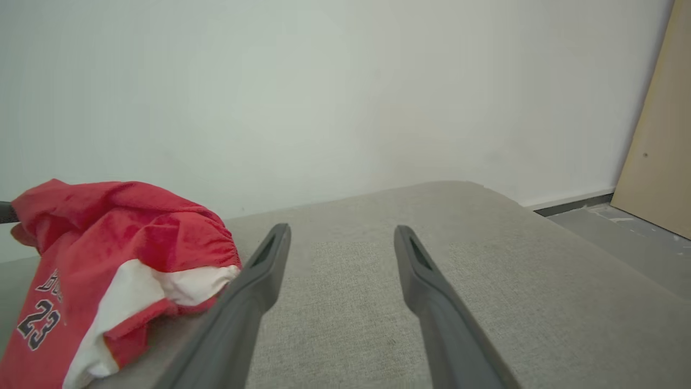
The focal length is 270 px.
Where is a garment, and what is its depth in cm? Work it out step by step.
Location: (140, 260)
Edge pixels: (119, 369), (124, 182)
Size in pixels = sqrt((124 - 119)**2 + (369 - 182)**2) = 187 px
Physical size ~ 16.3 cm
Depth = focal length * physical size / size in pixels = 270 * 16.3 / 187 = 23.5 cm
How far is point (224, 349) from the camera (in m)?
0.064
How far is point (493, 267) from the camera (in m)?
0.278
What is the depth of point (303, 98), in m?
0.644
